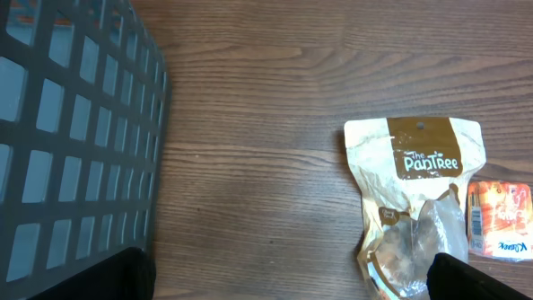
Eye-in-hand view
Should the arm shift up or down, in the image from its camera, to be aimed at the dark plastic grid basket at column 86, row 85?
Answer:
up
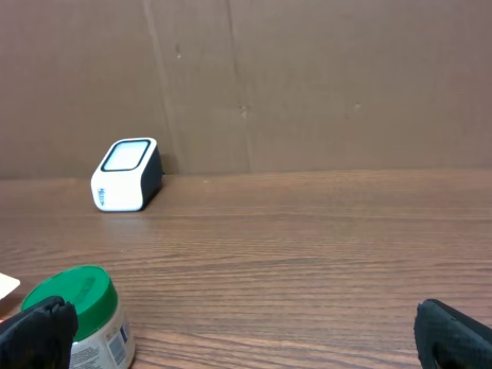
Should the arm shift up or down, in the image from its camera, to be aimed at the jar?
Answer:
down
